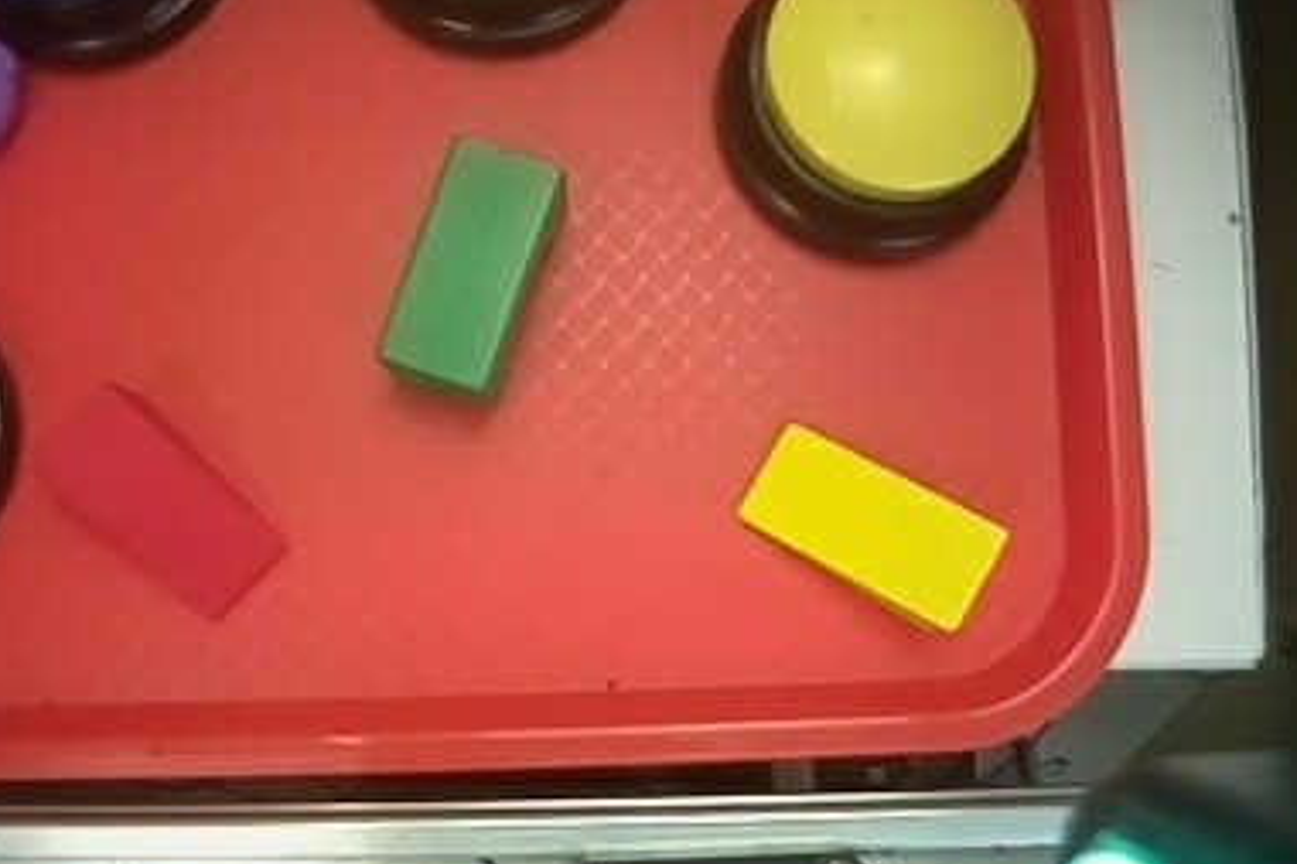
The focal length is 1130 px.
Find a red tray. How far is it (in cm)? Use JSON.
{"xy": [619, 640], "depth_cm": 30.6}
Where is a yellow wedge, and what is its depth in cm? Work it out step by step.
Pixel: (875, 524)
Edge pixels: (761, 470), (982, 587)
Apparent size = √((982 - 761)² + (587 - 470)²) = 250 px
Real size ≈ 6.5 cm
Distance = focal length · real size / apparent size = 1130 · 6.5 / 250 = 29.4 cm
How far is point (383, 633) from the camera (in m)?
0.303
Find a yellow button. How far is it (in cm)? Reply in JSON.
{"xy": [882, 70], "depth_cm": 28.2}
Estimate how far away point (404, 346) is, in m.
0.281
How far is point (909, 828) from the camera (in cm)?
29.3
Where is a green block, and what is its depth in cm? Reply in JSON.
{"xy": [472, 271], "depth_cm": 28.3}
